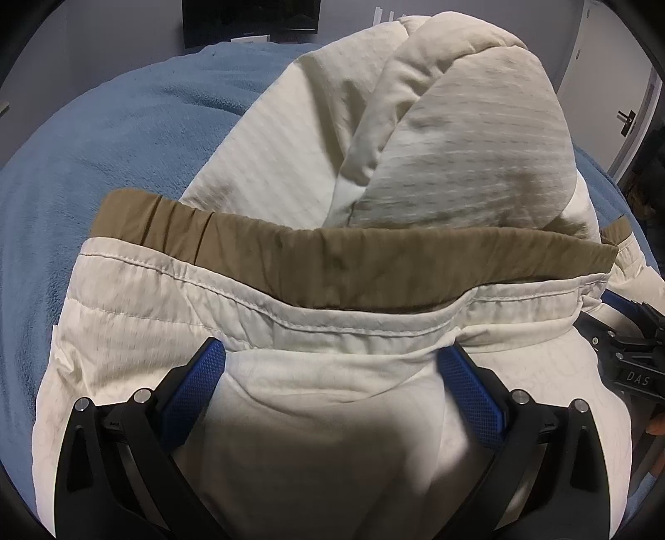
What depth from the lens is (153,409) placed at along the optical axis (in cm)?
5.7

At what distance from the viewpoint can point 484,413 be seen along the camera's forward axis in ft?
0.21

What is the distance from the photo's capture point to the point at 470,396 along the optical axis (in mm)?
76

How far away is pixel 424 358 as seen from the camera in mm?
107

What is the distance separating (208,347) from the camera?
0.308 feet

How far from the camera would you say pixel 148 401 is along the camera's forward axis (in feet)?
0.19

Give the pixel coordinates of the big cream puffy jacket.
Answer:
[290,175]

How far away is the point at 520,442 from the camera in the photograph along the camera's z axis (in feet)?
0.14

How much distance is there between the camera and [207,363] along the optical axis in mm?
91
